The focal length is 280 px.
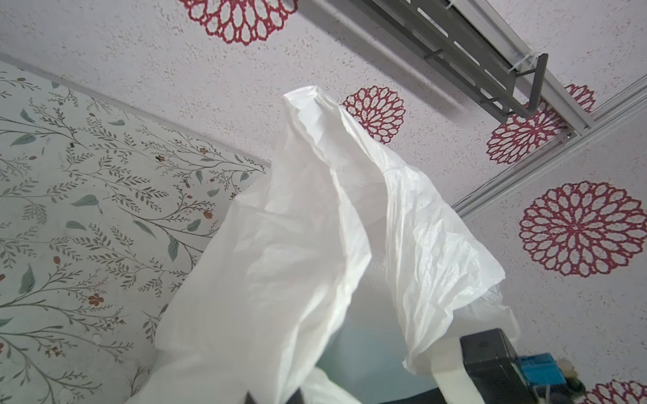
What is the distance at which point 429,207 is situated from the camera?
0.672 feet

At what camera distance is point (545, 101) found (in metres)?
0.669

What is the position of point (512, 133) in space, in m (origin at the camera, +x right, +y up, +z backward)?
(0.437, 0.149, -0.762)

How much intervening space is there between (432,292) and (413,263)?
2.1 centimetres

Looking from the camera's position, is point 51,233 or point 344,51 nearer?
point 51,233

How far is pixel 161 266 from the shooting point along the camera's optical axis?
347mm

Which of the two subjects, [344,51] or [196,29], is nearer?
[196,29]

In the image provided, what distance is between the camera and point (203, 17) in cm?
42.6

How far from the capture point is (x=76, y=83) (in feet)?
1.421

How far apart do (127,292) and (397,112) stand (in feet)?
1.955

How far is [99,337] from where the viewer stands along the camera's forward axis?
262 millimetres

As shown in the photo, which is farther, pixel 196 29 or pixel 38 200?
pixel 196 29

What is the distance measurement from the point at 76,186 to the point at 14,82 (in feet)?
0.658

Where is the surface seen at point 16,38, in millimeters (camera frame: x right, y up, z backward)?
(-473, 239, -368)

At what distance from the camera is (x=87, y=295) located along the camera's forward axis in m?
0.274

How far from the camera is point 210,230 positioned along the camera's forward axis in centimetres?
43.0

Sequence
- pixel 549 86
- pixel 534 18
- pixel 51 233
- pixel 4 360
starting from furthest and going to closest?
pixel 549 86 → pixel 534 18 → pixel 51 233 → pixel 4 360

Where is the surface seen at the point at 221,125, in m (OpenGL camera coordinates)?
(-0.216, 0.151, -0.568)

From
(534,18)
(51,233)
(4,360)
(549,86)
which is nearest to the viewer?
(4,360)

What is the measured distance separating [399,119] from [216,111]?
397mm

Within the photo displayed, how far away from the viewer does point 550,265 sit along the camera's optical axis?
0.760 m

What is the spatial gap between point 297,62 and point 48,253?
0.465 metres

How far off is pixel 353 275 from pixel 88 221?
15.36 inches
